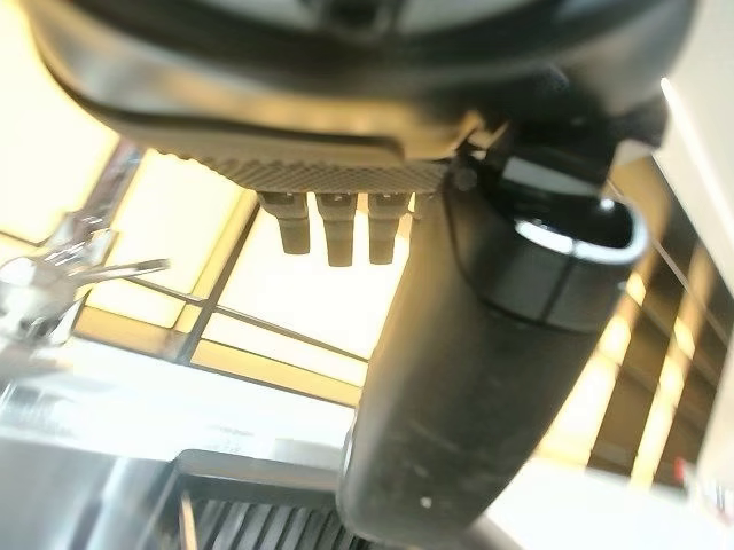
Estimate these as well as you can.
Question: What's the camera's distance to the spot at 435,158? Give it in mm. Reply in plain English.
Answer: I'd say 62 mm.

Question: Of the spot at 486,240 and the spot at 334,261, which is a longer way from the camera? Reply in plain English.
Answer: The spot at 334,261 is further.

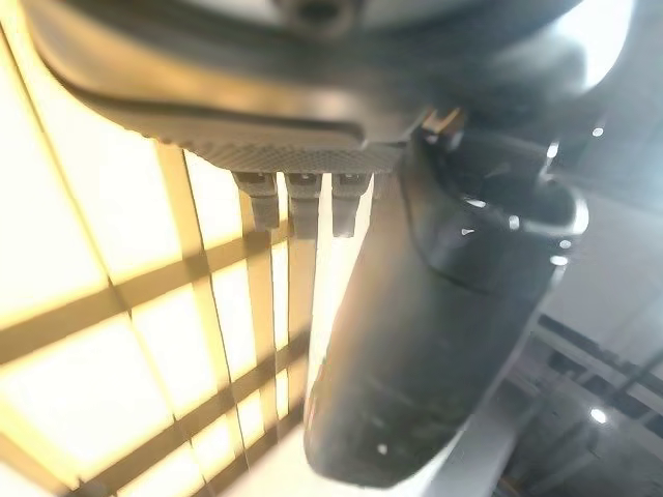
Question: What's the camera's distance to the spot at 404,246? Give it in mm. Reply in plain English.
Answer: I'd say 62 mm.

